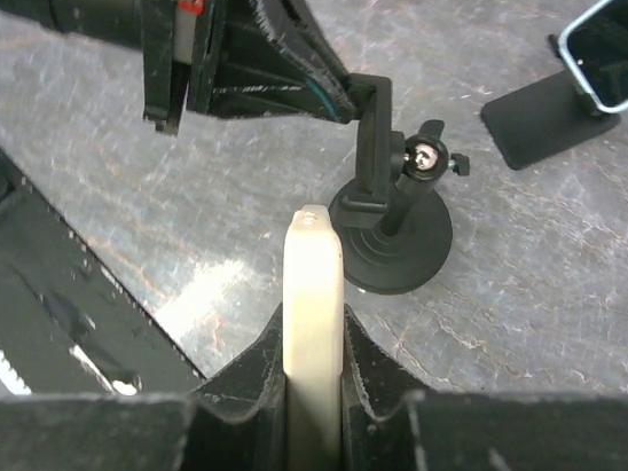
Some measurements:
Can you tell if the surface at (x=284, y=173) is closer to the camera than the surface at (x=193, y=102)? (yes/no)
No
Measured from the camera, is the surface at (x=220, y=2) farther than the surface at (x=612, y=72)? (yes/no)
No
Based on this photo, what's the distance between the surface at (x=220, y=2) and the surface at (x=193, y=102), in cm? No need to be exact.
The distance is about 7 centimeters.
